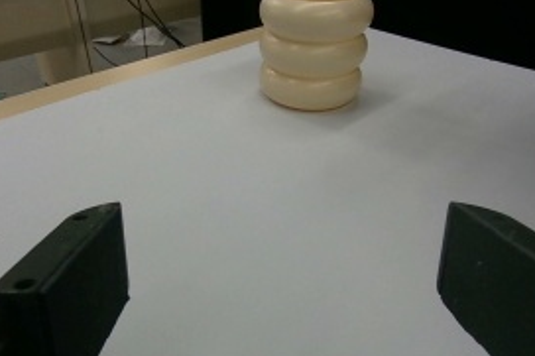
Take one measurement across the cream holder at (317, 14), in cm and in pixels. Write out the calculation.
Physical size ≈ 9.7 cm
Opposite edges: (260, 46), (366, 46)
Apparent size = 366 − 260 = 106 px
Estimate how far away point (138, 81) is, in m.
0.472
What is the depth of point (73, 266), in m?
0.074
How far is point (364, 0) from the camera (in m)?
0.371
